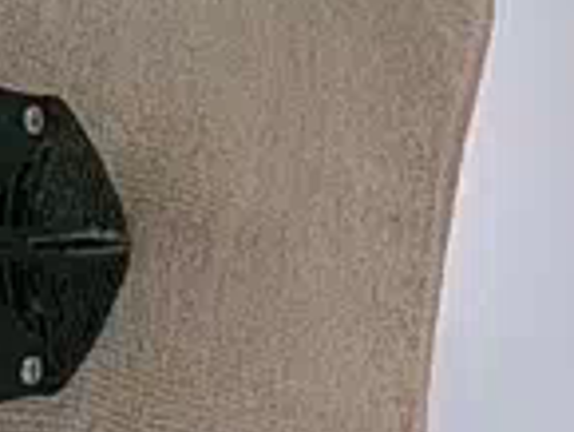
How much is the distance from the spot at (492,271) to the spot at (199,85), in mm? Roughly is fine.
137mm

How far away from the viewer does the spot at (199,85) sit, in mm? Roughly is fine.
252mm

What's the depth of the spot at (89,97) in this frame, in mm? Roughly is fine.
230mm

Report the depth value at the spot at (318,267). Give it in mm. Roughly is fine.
263mm

